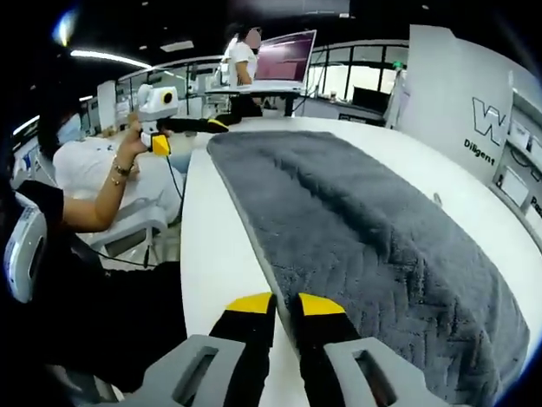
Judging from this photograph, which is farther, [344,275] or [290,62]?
[290,62]

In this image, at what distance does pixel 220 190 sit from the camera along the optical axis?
0.752 ft

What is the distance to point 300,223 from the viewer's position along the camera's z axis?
6.89 inches

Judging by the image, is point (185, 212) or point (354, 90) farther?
point (354, 90)

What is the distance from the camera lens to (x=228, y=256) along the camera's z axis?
0.484ft

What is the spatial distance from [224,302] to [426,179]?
0.461 m

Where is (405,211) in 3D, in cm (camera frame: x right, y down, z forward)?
(17.7, 0.9, 19.6)

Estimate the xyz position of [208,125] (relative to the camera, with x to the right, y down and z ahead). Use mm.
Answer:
(-131, -162, 342)

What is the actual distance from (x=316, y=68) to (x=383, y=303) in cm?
592.9

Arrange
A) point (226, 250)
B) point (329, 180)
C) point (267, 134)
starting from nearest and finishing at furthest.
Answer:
point (226, 250) < point (329, 180) < point (267, 134)

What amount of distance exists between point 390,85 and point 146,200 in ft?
13.773

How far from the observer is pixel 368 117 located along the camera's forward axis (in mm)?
2145

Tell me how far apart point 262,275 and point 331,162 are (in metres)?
0.238

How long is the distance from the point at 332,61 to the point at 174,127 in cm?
529.1

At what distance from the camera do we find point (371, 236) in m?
0.157

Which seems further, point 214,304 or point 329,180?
point 329,180

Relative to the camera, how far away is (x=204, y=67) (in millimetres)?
4294

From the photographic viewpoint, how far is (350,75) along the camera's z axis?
3344 mm

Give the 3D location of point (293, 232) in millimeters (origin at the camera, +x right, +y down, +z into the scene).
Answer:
(20, 26, 165)

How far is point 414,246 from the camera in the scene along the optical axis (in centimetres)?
14.5

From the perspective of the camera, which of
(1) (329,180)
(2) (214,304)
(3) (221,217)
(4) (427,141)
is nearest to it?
(2) (214,304)

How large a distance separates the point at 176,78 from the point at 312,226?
6141 millimetres

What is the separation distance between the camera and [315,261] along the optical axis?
138 millimetres
